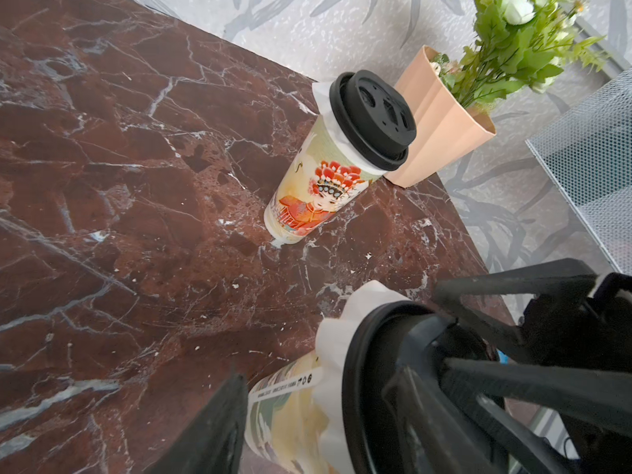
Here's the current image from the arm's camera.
camera proximity the surface at column 629, row 236 vs the surface at column 215, row 328	The surface at column 215, row 328
viewer distance to the surface at column 501, row 96	0.431 m
the surface at column 390, row 305/the surface at column 426, row 138 closer to camera	The surface at column 390, row 305
estimated 3D distance, the surface at column 473, row 136 to the surface at column 215, row 328	0.476 m
